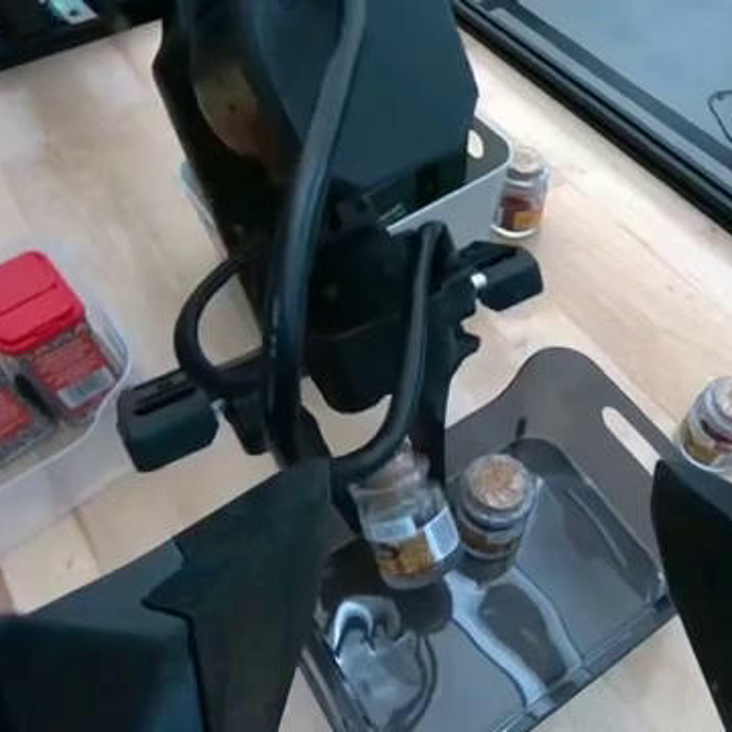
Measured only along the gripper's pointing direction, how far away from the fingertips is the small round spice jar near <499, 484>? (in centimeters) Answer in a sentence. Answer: The remaining forward travel before the fingers are even with the small round spice jar near <499, 484> is 19.1 cm.
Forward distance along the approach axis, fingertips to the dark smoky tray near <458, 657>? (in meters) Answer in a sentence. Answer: Depth-wise, along the approach, the dark smoky tray near <458, 657> lies in front of the fingers by 0.170 m.
